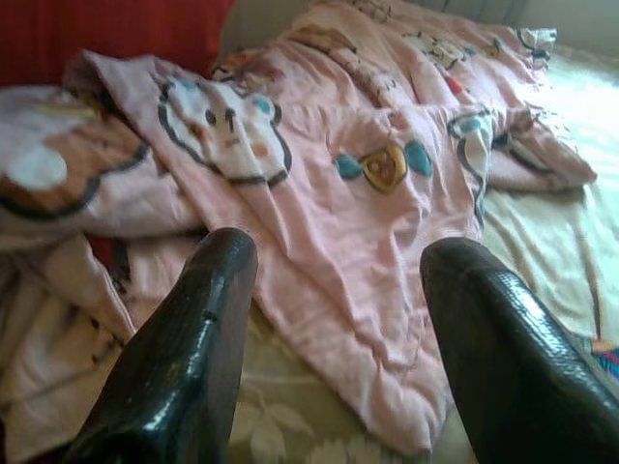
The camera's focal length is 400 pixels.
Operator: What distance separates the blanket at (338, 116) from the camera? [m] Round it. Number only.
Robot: 0.57
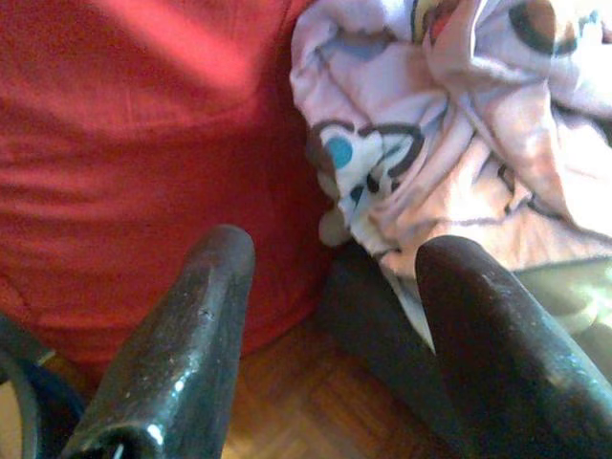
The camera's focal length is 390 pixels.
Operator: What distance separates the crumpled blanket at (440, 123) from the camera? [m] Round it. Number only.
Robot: 0.31
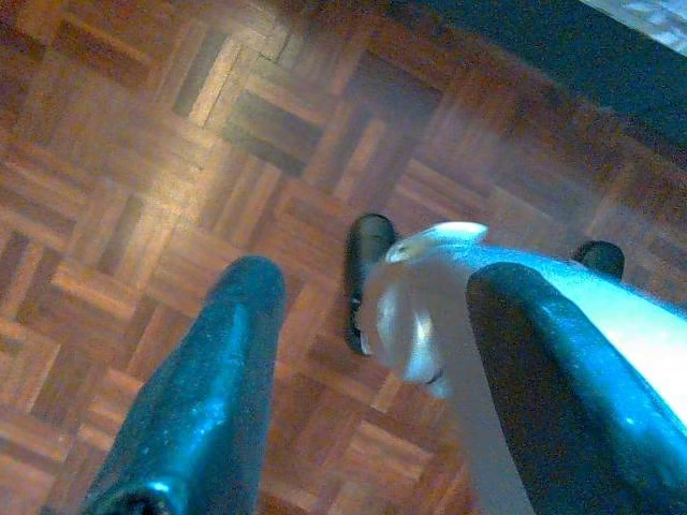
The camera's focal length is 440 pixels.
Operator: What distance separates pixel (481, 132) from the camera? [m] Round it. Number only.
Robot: 0.62
